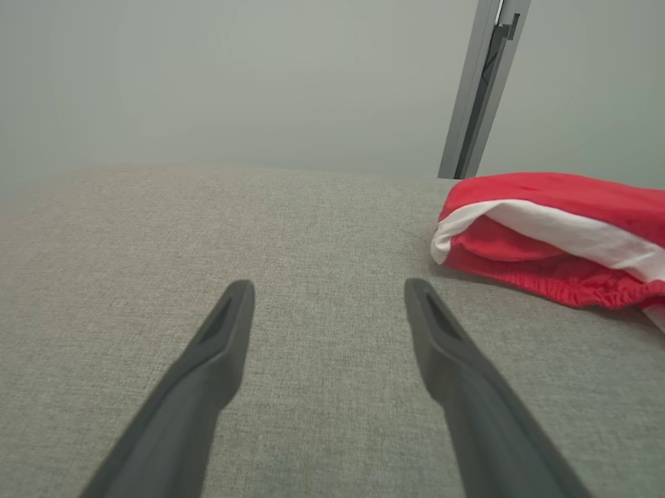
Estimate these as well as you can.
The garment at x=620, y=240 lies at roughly 20.3cm from the camera.
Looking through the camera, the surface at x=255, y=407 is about 16.6cm away.
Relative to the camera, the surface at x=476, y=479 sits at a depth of 6.3cm.
